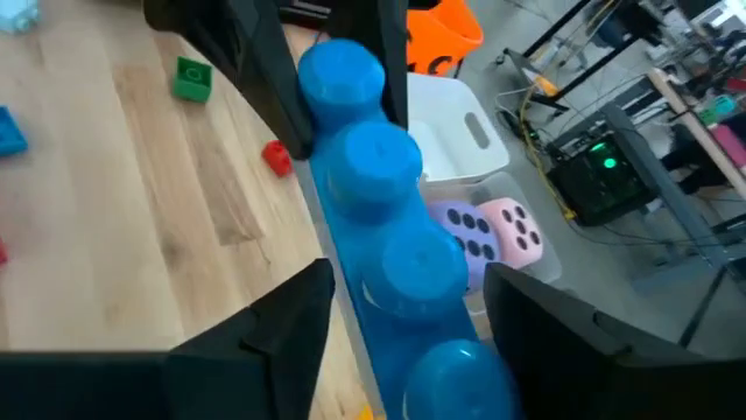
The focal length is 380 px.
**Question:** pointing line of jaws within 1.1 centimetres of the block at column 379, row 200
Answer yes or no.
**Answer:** no

